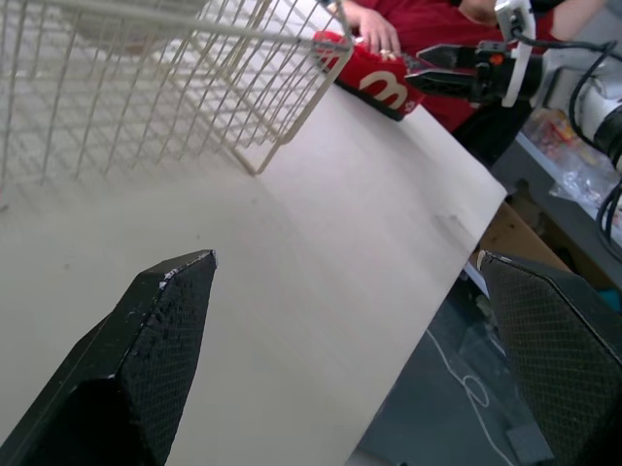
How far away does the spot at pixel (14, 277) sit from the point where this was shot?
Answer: 15.2 cm
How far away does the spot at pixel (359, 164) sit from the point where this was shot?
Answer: 39.9 cm
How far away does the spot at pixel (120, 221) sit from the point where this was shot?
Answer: 19.7 cm
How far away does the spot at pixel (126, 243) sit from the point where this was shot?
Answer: 19.1 cm
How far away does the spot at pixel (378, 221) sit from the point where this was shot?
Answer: 35.1 cm
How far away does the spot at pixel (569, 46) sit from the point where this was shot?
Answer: 41.1 cm
